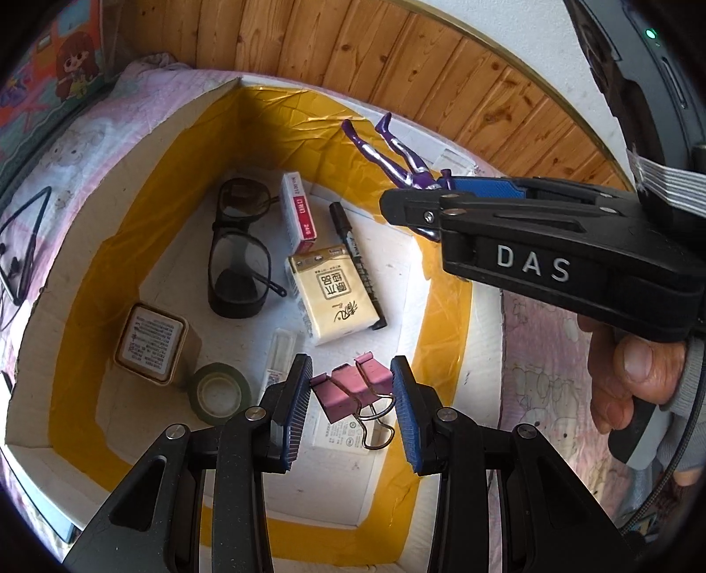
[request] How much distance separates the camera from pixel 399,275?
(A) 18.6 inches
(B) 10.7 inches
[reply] B
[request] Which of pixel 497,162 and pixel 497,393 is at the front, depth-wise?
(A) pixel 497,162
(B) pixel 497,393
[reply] B
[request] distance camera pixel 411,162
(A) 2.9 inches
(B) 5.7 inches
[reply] B
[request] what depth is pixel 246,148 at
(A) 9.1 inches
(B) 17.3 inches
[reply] A
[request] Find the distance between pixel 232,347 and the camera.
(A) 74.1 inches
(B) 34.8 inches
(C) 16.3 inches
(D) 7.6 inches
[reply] D
